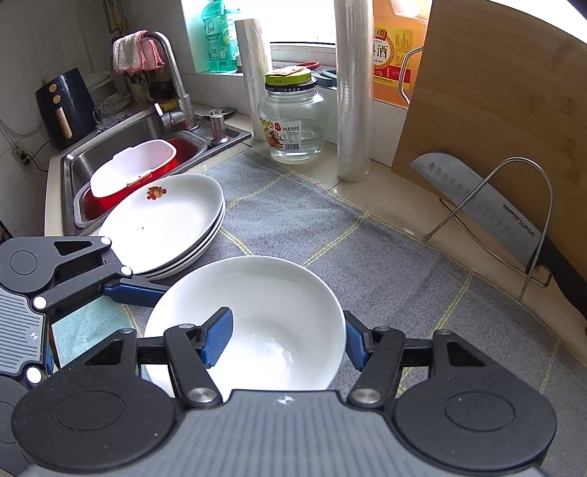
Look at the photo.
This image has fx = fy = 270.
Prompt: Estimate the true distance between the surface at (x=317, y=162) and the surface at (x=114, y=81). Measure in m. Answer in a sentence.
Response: A string stretched from the surface at (x=317, y=162) to the surface at (x=114, y=81) would measure 1.295 m.

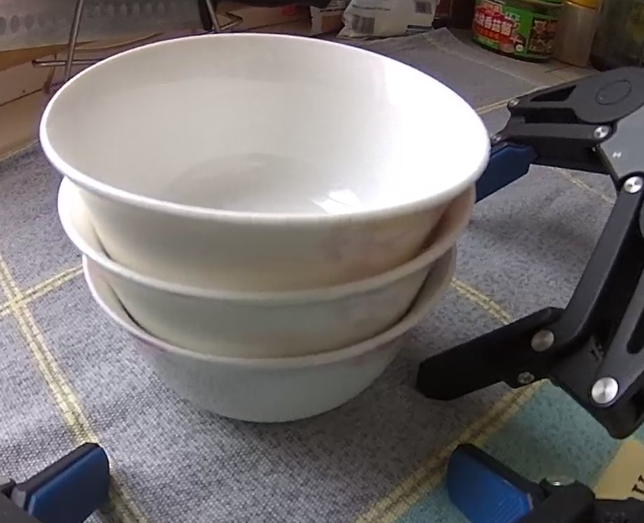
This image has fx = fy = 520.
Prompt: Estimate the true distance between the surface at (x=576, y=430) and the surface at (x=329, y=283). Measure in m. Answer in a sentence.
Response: A string stretched from the surface at (x=576, y=430) to the surface at (x=329, y=283) would measure 0.123 m.

